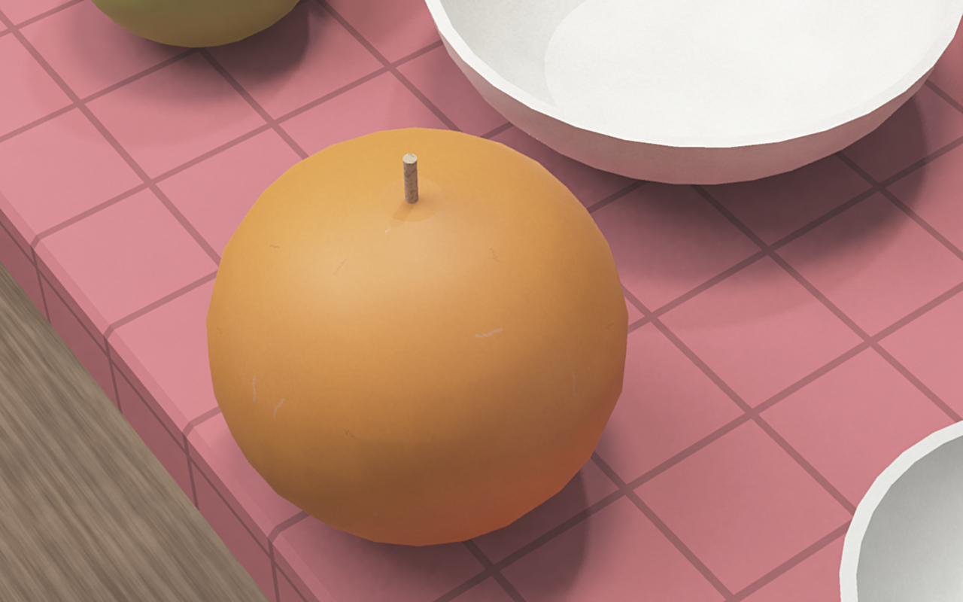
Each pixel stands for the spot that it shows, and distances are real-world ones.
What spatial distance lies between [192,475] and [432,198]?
0.105 meters

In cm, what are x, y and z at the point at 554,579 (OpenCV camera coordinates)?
(1.4, 5.5, 43.3)

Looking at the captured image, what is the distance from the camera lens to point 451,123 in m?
0.521

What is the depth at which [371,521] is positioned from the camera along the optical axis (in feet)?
1.333

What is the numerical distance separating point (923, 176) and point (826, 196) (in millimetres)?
24

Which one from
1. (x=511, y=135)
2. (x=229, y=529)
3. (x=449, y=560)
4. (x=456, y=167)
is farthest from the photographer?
(x=511, y=135)

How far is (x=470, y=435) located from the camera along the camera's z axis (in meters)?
0.391

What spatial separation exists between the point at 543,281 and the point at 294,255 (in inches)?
1.78

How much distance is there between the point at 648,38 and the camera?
534mm

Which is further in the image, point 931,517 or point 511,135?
point 511,135

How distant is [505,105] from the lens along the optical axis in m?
0.478

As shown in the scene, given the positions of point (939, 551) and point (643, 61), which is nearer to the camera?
point (939, 551)

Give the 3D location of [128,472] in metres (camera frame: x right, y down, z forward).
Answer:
(-0.254, 0.123, 1.578)

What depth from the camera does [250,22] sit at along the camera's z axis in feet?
1.695

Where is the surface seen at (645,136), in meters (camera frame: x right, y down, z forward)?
(0.035, -0.035, 0.463)

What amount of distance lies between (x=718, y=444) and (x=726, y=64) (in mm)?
113

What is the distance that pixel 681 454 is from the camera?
45.4 centimetres

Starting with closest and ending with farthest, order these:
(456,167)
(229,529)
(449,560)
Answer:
(456,167), (449,560), (229,529)

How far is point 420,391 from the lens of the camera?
1.269 feet

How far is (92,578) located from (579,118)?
1.113 metres

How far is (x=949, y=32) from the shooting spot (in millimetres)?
484

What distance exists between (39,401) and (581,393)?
1270 millimetres
